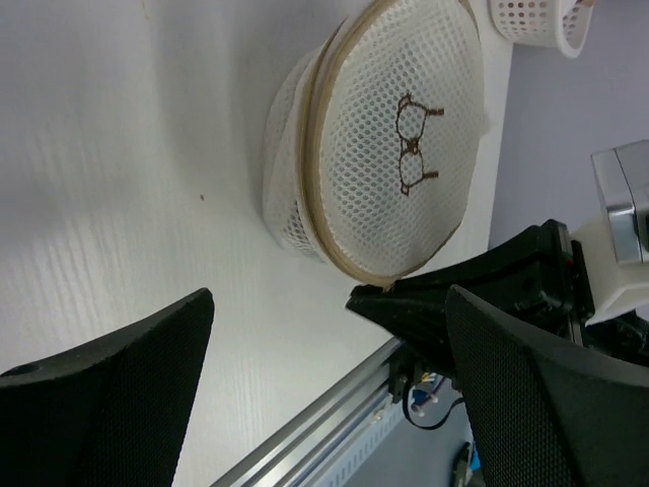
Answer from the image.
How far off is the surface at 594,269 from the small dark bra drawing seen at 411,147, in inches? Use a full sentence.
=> Taking depth into account, the small dark bra drawing seen at 411,147 and the surface at 594,269 are 4.4 inches apart.
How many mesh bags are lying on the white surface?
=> There is one mesh bag on the white surface.
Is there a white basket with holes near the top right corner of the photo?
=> Yes, there is.
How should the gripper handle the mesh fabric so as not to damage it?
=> Grip it gently and avoid snagging the mesh.
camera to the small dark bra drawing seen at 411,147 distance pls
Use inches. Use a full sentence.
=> The small dark bra drawing seen at 411,147 has a depth from the camera of 8.7 inches.
